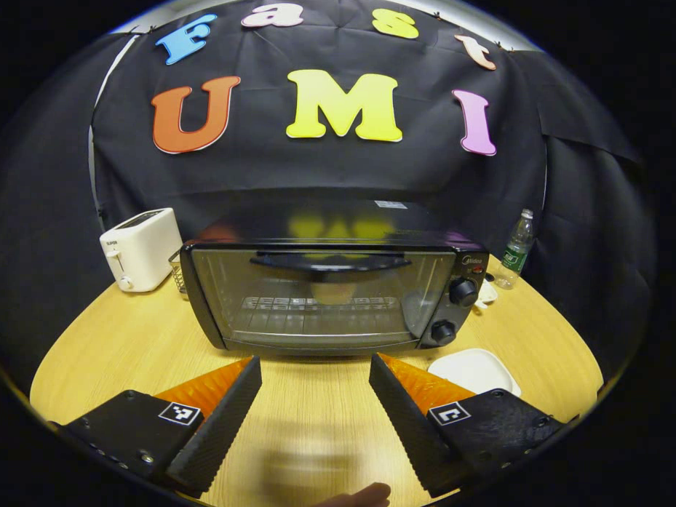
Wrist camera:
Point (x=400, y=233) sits 22cm from the camera.
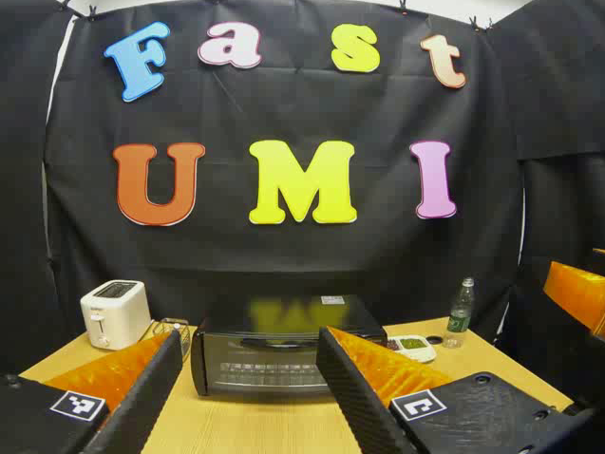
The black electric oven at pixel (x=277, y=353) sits 45cm from the camera.
